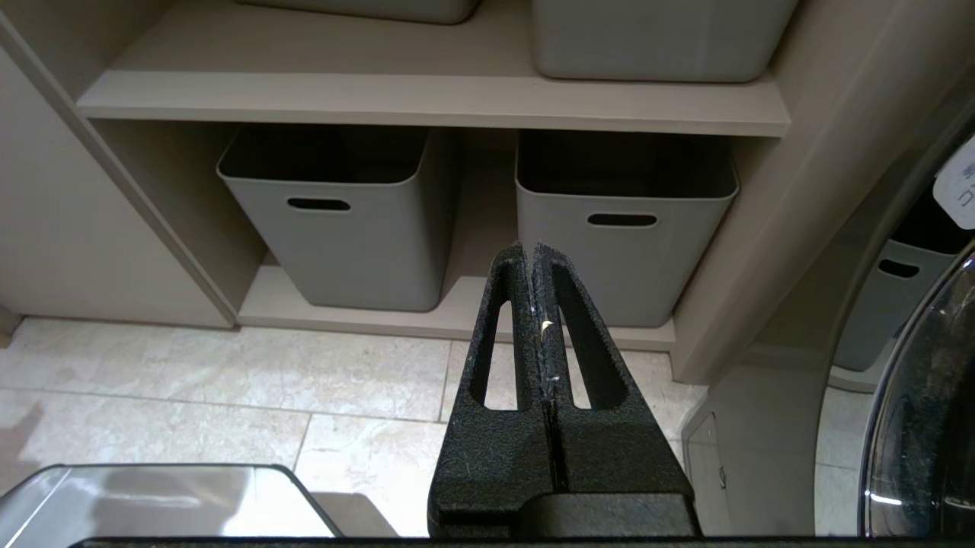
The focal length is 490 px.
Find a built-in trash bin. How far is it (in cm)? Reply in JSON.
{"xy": [661, 204], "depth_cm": 54.7}
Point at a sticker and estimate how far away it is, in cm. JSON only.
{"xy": [953, 189], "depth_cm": 26.5}
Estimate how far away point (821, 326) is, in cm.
37.9
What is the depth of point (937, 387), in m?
0.285
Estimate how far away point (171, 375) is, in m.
0.800
